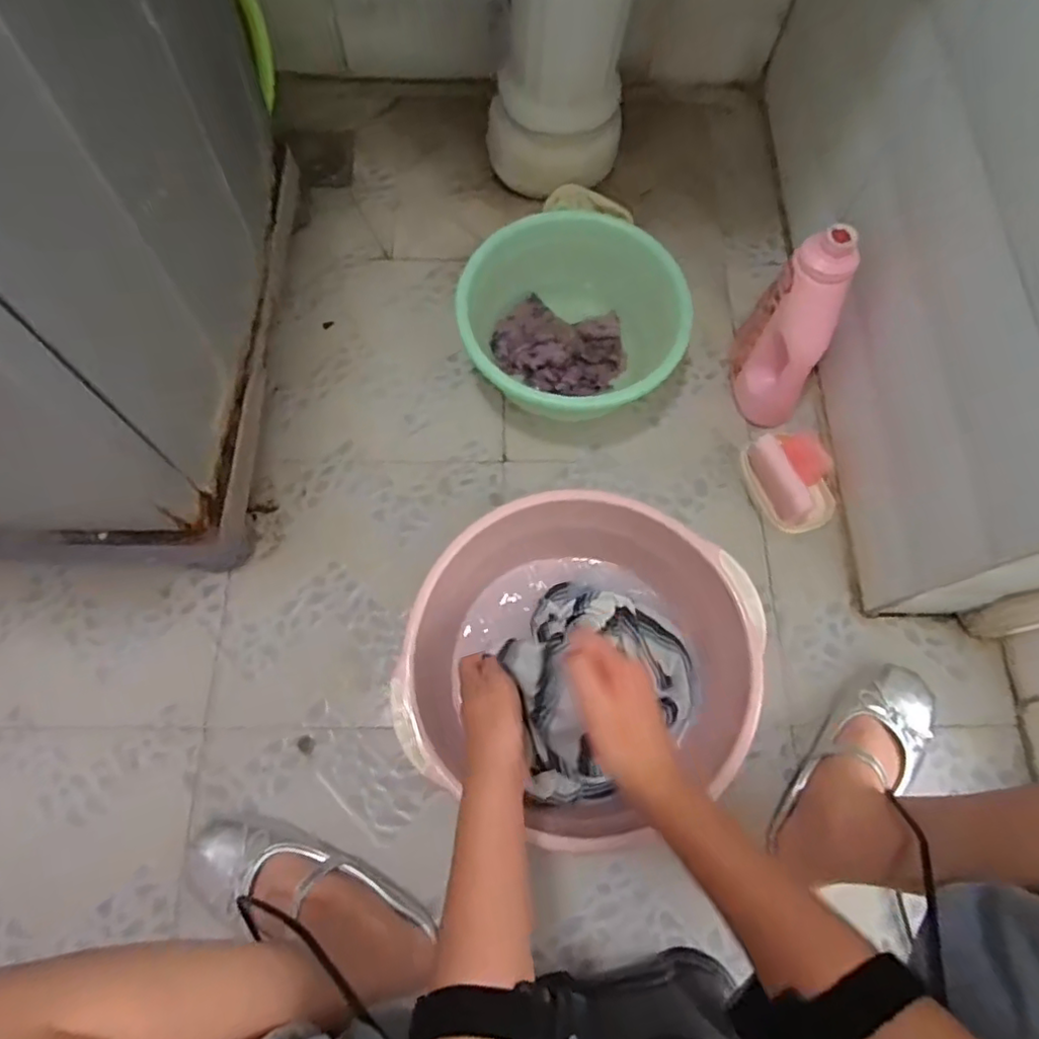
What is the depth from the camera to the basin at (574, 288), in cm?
75.5
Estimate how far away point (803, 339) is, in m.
0.675
